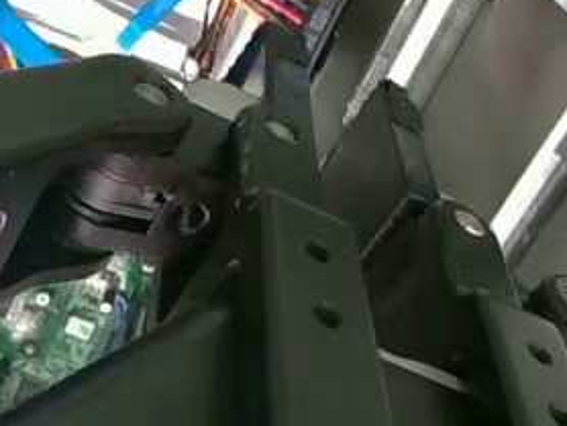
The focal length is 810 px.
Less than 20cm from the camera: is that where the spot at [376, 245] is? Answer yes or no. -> Yes.
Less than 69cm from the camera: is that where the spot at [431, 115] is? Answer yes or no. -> Yes.
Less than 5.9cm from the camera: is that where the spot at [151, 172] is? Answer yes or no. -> No.
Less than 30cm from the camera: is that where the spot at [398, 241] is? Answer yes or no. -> Yes.
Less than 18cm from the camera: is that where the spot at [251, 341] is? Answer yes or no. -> Yes.
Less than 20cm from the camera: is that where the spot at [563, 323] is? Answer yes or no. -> Yes.
